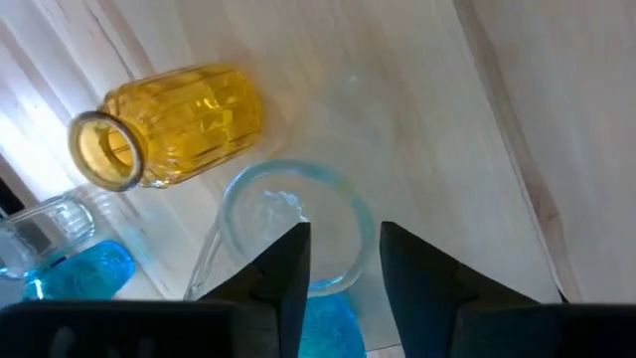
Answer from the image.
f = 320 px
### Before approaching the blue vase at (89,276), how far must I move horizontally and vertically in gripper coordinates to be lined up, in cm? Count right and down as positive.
[-24.7, 14.7]

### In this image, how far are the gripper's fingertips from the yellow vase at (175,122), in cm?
10.1

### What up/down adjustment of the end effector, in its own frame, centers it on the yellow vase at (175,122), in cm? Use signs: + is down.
-3.0

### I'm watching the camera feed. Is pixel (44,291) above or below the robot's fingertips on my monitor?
below

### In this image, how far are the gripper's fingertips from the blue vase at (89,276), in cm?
33.7

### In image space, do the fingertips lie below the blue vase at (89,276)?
no

